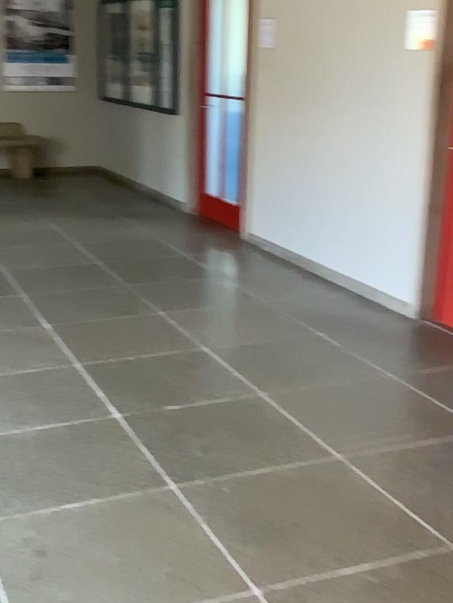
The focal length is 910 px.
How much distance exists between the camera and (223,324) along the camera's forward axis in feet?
16.4

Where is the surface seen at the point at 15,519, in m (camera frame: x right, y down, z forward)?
(-0.69, 0.72, 2.96)

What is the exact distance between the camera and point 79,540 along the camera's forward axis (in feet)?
9.37

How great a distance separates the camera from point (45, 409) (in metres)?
3.86

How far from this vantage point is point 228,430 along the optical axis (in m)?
3.72

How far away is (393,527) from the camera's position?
302 centimetres

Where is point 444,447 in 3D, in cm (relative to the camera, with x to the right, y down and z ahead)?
(86, 57, 363)

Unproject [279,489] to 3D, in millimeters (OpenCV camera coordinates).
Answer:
(185, 668, 3245)

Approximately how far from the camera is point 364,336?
4.88 m

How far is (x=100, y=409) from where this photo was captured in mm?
3882

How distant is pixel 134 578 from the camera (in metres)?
2.67

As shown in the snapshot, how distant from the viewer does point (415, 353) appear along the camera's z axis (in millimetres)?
4664
